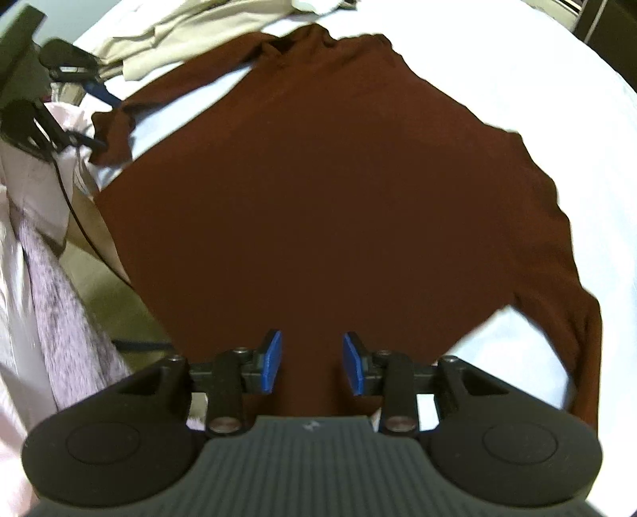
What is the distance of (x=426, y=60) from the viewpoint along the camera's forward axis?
1.114ft

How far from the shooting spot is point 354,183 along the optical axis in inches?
10.58

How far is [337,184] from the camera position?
10.60 inches

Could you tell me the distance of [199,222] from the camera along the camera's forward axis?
0.878 feet

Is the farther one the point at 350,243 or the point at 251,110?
the point at 251,110

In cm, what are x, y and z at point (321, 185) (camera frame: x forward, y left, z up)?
(27.0, -0.7, 7.7)

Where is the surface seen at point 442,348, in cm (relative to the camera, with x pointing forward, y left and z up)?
(21.8, -10.2, -6.4)

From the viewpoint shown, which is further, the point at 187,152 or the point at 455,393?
the point at 187,152

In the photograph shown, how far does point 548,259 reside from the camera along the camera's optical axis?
0.227 meters

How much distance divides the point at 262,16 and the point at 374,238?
0.434 metres

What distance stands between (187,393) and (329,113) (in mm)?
300

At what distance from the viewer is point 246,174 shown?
0.278 meters

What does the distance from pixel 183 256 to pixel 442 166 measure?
0.877ft

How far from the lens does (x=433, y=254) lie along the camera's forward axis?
0.244 metres

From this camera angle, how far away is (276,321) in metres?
0.229

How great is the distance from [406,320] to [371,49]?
13.61 inches

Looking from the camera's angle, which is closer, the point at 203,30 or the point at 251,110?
the point at 251,110

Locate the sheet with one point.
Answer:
(557, 119)
